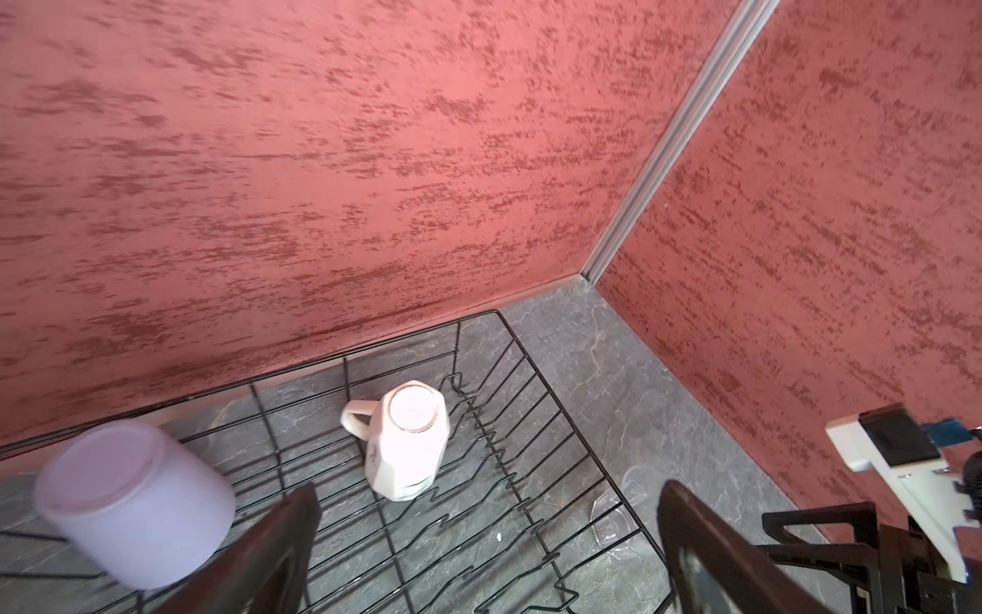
Input: Report the distance the white faceted mug lies ahead of the fingertips along the gripper's heading.
1. 230 millimetres 2. 162 millimetres 3. 466 millimetres 4. 327 millimetres
Output: 2
Input: Report the distance the lavender cup lies ahead of the fingertips along the gripper's heading.
1. 80 millimetres 2. 356 millimetres 3. 169 millimetres 4. 750 millimetres
Output: 1
Input: In the wrist camera, up or down from the end effector centerline, how far is the lavender cup?
1. 117 millimetres up 2. 117 millimetres down
Output: 2
Input: how much do we shift the wrist sideways to center the fingers on the white faceted mug
1. 69 millimetres to the right 2. 69 millimetres to the left
Output: 2
Input: Compute the lateral displacement of the lavender cup from the center of the fingertips.
1. 220 millimetres to the left 2. 220 millimetres to the right
Output: 1
